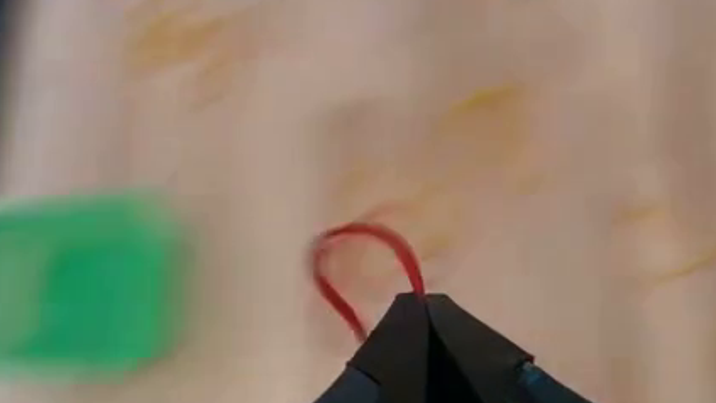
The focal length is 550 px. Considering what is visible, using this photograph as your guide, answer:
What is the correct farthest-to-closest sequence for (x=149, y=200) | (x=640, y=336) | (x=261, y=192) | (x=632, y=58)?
(x=149, y=200) > (x=261, y=192) > (x=632, y=58) > (x=640, y=336)

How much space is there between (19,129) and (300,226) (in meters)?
0.28

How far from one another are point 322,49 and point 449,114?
0.11 metres

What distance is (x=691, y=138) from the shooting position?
31.5 cm

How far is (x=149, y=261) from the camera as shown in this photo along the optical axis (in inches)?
13.78

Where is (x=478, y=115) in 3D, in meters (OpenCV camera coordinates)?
(0.078, -0.055, 0.358)

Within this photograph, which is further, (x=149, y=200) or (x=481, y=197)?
(x=149, y=200)

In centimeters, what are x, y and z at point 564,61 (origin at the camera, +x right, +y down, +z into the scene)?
(13.2, -8.9, 35.2)

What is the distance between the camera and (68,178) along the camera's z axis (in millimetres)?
446

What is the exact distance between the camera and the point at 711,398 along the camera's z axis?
0.27 m

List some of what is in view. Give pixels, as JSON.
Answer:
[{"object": "red rubber band", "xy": [366, 268]}]

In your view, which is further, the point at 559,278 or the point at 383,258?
the point at 383,258

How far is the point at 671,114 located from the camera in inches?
12.69

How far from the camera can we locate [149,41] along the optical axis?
0.47 metres

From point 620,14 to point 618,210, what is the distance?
0.13 meters

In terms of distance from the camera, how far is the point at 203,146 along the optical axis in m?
0.42

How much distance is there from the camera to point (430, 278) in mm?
335

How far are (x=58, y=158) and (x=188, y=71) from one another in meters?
0.13
